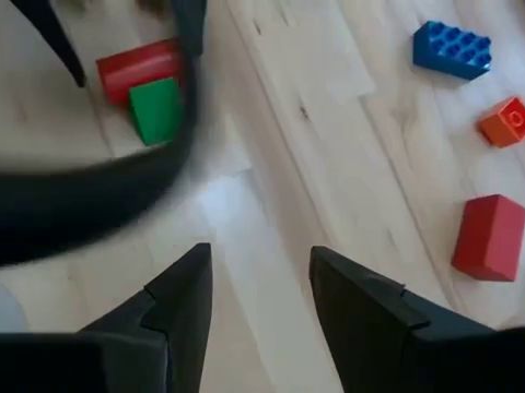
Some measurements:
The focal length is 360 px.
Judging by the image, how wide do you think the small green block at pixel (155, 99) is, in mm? 33 millimeters.
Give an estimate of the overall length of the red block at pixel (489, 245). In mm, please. 67 millimeters.
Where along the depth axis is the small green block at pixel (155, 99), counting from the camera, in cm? 23.1 centimeters.
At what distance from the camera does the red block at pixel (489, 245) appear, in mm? 261 millimeters.
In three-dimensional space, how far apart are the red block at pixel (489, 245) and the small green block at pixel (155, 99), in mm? 261 millimeters.
